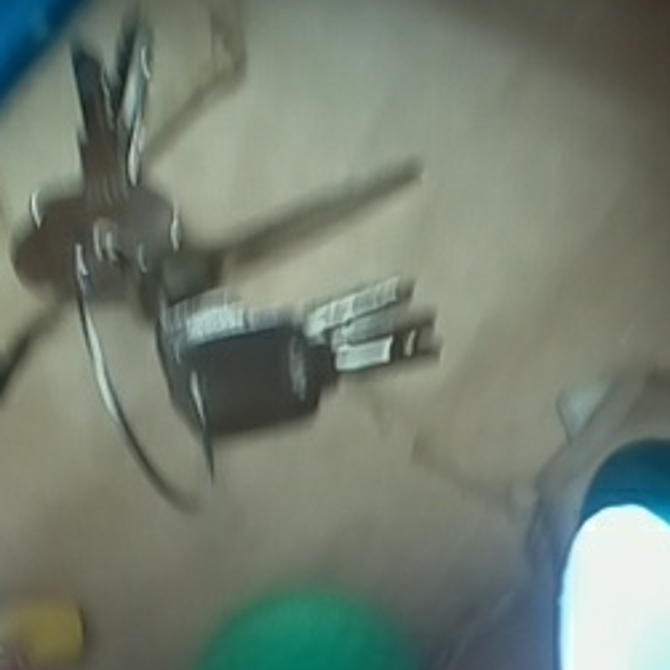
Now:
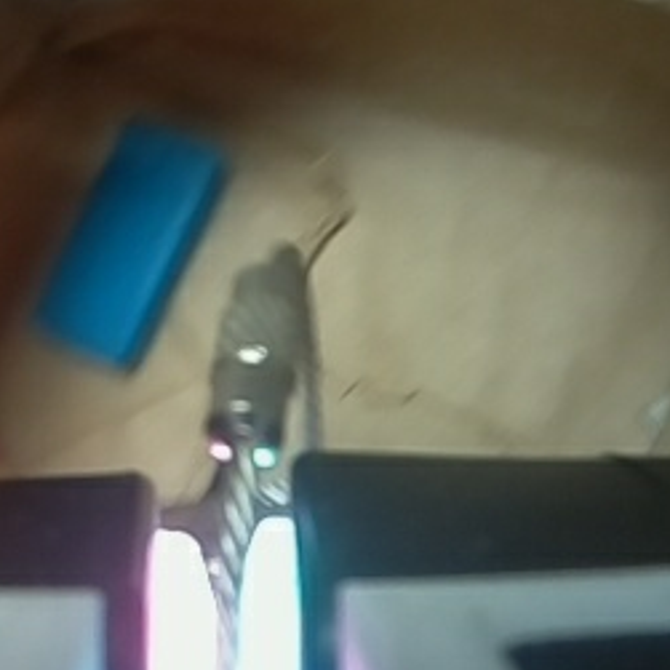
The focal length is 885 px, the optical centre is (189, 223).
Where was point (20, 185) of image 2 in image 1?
out of view
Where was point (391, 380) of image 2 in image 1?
[248, 299]
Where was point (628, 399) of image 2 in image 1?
[548, 379]
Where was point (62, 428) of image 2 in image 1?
out of view
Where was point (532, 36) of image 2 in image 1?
out of view
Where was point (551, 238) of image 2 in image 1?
[495, 159]
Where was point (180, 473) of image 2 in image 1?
out of view
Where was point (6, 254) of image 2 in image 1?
out of view
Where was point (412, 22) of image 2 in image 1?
out of view
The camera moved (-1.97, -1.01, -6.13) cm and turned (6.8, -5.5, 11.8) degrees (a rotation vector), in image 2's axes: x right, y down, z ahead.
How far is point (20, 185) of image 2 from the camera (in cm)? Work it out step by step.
Match in image 1: out of view, so can't triangulate
Depth ≈ 25.9 cm
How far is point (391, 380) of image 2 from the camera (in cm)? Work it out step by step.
Match in image 1: (248, 299)
Lens distortion: small
Without the rotation = (248, 299) rotated by (-6.8, 5.5, -11.8) degrees = (361, 384)
Parallax in x = 361 - 391 = -30 px
Pixels from centre = 361 - 189 = 172 px
Depth = (focal length * move right - pixels from centre * move ahead) / parallax = (885 * (-1.97) - 172 * (-6.13)) / (-30) = (-1743.45 - (-1054.36)) / (-30) = -689.09 / (-30) = 23.0 cm
